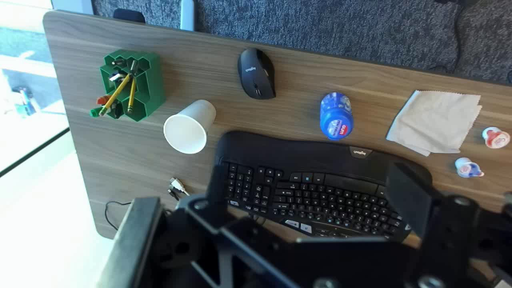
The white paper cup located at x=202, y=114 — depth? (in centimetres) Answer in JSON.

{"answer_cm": 58.0}

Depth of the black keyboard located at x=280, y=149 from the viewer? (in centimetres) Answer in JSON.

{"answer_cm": 64.1}

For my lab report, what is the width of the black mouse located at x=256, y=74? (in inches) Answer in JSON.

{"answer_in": 2.7}

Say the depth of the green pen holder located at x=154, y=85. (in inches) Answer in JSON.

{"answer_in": 24.0}

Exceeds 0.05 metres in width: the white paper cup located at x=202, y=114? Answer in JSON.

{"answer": true}

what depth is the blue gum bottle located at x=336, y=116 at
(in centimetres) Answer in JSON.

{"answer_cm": 49.4}

